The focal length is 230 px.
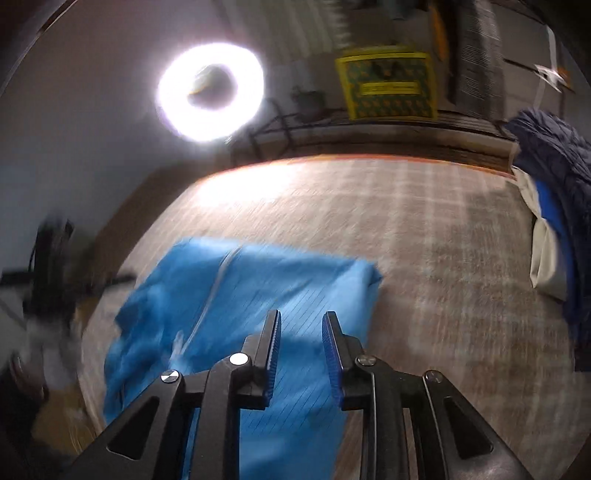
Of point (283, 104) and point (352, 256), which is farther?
point (283, 104)

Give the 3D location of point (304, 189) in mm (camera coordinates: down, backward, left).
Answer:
(-120, -391, -13)

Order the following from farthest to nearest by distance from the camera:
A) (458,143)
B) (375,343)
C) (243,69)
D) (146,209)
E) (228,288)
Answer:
(146,209)
(458,143)
(243,69)
(228,288)
(375,343)

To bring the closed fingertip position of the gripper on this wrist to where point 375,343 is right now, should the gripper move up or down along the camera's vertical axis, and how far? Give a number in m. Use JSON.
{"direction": "down", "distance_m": 0.043}

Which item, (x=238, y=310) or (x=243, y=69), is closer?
(x=238, y=310)

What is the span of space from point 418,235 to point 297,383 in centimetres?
21.9

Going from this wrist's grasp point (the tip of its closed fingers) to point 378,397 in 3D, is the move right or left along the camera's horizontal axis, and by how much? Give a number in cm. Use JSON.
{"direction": "right", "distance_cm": 2.3}

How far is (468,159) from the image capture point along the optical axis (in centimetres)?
79.6

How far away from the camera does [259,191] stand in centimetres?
43.6

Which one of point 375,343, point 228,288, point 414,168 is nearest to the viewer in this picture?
point 375,343

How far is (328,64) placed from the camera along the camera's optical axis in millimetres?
720

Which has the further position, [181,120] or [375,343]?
[181,120]

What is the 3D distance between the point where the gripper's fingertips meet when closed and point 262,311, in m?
0.10

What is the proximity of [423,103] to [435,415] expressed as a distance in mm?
909

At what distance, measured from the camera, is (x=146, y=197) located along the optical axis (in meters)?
1.81

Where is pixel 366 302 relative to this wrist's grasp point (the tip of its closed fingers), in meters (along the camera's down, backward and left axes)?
(0.003, -0.061, -0.059)

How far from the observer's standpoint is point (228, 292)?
24.5 cm

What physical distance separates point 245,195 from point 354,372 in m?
0.43

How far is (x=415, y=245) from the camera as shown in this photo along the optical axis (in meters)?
0.25

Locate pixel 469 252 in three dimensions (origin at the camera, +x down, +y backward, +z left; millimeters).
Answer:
(-6, -214, -203)

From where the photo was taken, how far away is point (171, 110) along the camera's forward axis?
0.45 meters

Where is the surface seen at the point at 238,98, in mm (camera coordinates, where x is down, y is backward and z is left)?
(-442, -506, 164)

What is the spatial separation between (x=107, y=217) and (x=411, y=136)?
2.80 metres

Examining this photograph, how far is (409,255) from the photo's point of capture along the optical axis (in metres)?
0.24

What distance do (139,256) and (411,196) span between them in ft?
1.89

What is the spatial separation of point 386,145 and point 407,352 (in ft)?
3.65

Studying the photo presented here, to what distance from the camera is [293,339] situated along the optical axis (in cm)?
18.3
